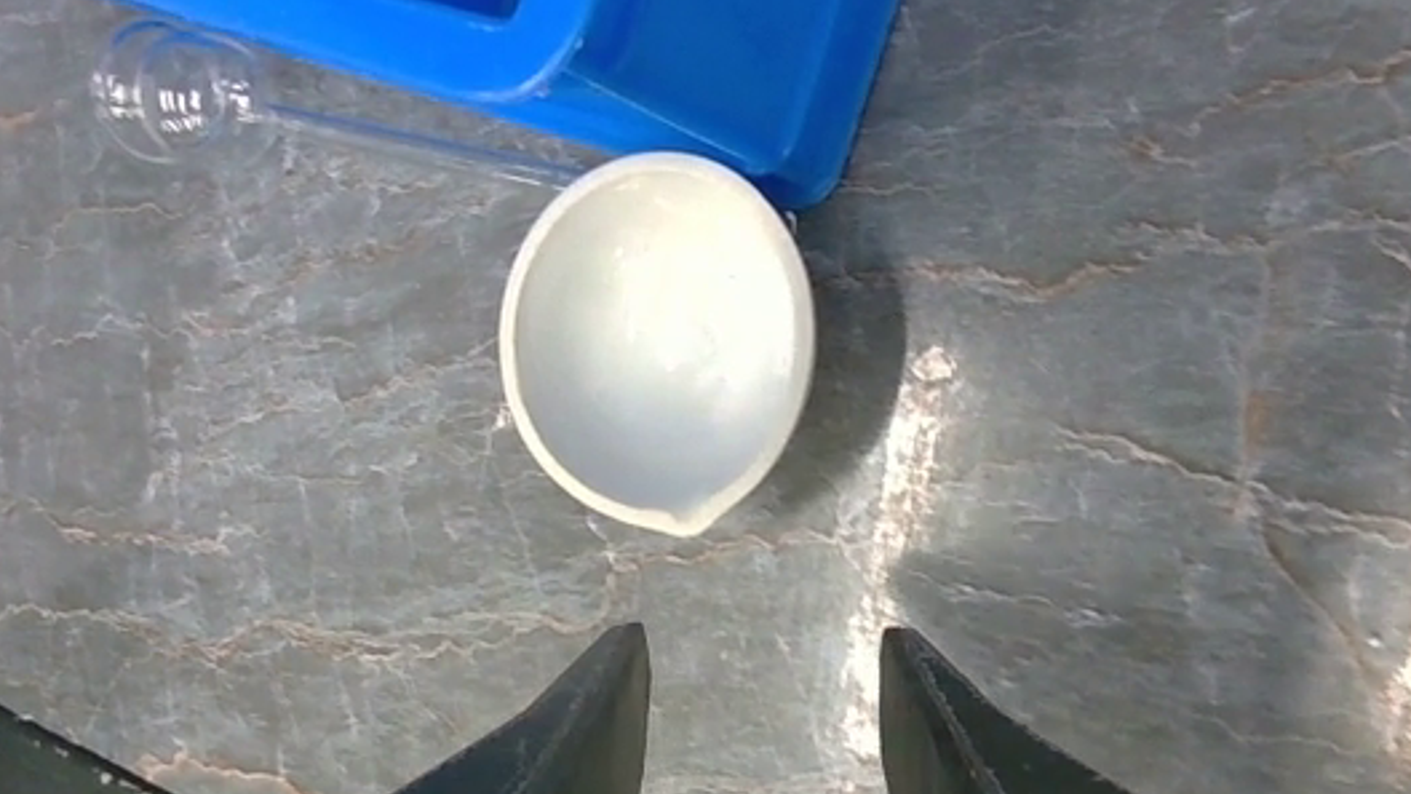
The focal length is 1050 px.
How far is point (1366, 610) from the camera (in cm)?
15.7
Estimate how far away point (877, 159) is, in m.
0.188
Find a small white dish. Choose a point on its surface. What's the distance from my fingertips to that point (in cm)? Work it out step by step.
Where the fingertips would meet: at (763, 651), depth ≈ 14.9 cm
Small white dish: at (656, 327), depth ≈ 19.4 cm
Forward = object depth - fingertip depth = 19.4 - 14.9 = 4.5 cm
Right of the fingertips ≈ -2.1 cm
Down from the fingertips ≈ -5.4 cm
Distance = √(forward² + right² + down²) = √(4.5² + (-2.1)² + (-5.4)²) = 7.3 cm
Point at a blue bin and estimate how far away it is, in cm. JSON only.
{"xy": [618, 6], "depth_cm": 11.9}
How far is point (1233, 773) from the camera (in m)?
0.167
